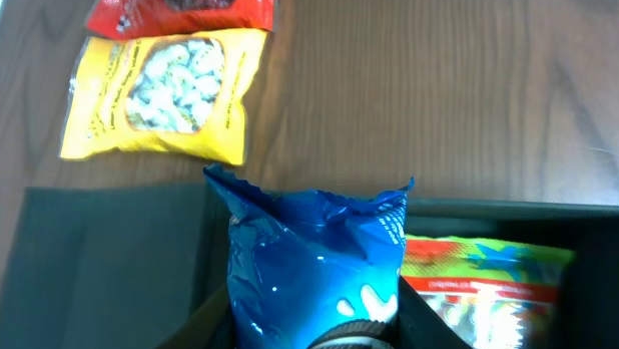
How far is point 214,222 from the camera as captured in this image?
24.5 cm

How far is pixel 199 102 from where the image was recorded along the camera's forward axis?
0.777 ft

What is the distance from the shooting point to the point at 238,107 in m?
0.238

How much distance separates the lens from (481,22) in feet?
0.741

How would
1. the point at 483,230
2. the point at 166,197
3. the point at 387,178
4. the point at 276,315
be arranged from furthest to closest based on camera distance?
1. the point at 166,197
2. the point at 387,178
3. the point at 483,230
4. the point at 276,315

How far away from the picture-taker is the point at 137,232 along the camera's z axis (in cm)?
25.8

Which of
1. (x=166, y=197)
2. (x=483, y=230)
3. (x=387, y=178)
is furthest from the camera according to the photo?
(x=166, y=197)

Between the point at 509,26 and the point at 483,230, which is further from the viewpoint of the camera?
the point at 509,26

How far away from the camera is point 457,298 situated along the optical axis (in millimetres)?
173

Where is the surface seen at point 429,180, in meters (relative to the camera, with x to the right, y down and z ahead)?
(0.079, 0.004, 0.212)

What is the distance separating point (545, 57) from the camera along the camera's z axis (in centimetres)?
21.0

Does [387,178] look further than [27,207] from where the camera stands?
No

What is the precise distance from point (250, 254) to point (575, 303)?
18.4 centimetres

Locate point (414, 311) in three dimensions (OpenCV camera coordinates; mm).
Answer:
(22, 29, 69)

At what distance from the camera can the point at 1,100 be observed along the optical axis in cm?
33.5

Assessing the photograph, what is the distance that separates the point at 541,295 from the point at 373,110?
0.149 metres

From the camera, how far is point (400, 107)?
227 millimetres

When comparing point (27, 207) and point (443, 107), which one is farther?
point (27, 207)

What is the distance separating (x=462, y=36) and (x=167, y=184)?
0.814 ft

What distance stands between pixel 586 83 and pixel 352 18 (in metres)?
0.164

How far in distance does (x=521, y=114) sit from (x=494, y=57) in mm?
44

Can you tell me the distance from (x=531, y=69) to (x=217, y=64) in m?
0.218

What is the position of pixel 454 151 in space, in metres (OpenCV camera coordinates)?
(0.095, -0.015, 0.212)
